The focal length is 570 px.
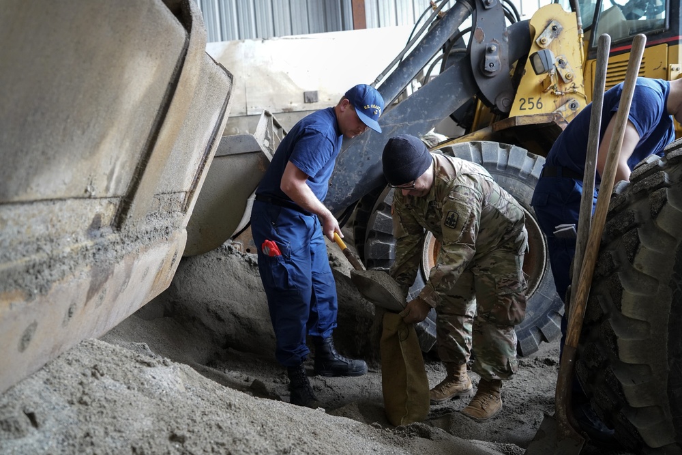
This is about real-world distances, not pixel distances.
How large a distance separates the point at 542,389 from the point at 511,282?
32.7 inches

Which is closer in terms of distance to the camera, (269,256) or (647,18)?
(269,256)

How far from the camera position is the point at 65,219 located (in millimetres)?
1307

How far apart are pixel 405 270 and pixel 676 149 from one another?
1633mm

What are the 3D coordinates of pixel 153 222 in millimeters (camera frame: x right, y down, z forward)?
(-639, -19, 1930)

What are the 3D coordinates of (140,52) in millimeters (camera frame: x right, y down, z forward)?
(-473, -413, 1336)

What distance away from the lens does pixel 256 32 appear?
11.6 metres

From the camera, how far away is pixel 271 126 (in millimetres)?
5020

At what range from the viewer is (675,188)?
1814 mm

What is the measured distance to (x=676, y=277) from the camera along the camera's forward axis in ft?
5.79

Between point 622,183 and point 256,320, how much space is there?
2597mm

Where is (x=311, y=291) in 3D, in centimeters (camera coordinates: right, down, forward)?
(-18, 38, 338)

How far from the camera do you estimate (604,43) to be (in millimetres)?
2135

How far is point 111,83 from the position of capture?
1.27 m

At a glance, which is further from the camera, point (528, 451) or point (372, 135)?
point (372, 135)

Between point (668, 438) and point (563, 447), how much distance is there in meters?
0.41

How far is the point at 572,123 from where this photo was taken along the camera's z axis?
2.85 meters

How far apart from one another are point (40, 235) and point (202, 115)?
0.90m

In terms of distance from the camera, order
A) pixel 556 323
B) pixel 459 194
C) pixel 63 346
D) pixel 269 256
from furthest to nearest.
pixel 556 323 > pixel 269 256 > pixel 459 194 > pixel 63 346

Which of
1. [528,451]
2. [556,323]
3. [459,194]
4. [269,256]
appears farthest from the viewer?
[556,323]

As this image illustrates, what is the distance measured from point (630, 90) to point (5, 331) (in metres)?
2.05

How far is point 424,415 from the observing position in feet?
9.06

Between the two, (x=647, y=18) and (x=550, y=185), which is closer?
(x=550, y=185)
